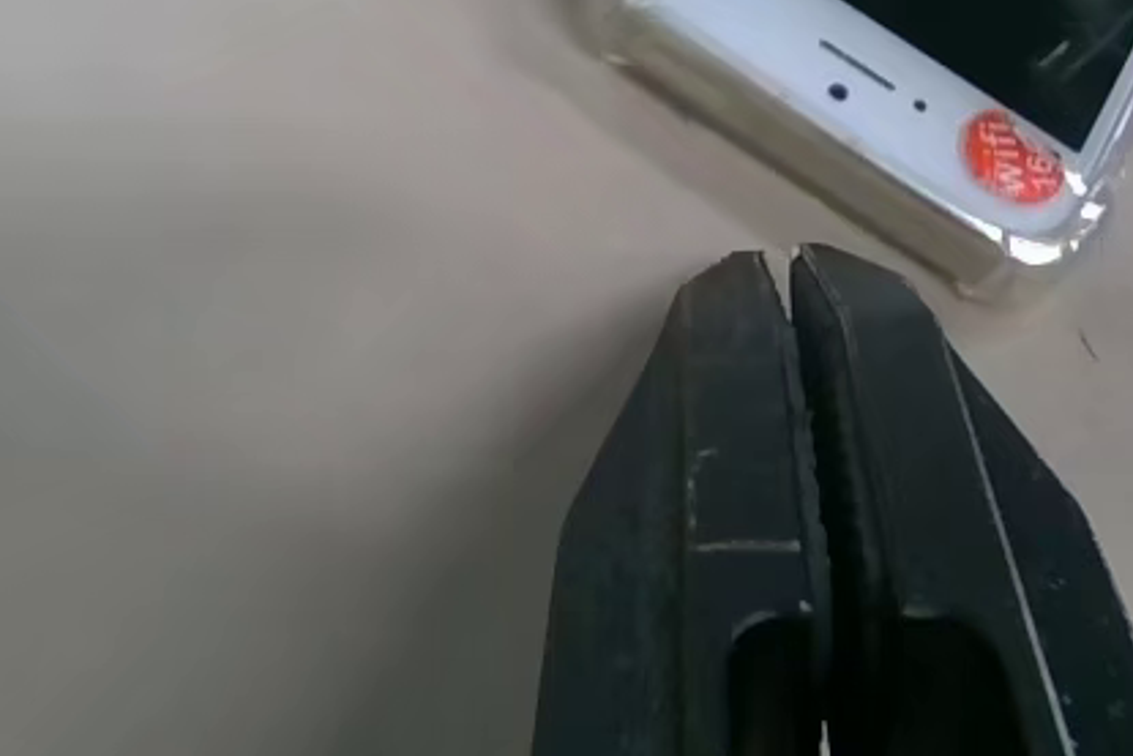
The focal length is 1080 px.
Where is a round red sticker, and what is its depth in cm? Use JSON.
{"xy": [1011, 170], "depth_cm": 11.4}
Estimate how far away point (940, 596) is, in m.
0.057
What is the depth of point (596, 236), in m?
0.106
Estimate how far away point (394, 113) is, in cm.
10.6
